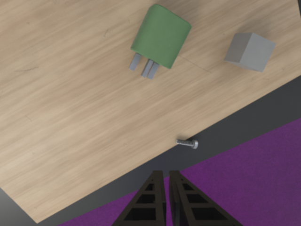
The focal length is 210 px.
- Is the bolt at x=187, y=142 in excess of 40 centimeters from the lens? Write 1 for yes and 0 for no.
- 0
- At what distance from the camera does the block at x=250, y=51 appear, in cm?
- 22.8 centimeters
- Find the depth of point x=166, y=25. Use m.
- 0.196 meters
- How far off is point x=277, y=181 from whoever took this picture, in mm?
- 1228 millimeters
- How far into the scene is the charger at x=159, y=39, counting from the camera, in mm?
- 198 millimeters
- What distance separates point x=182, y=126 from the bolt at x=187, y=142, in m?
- 0.022 meters
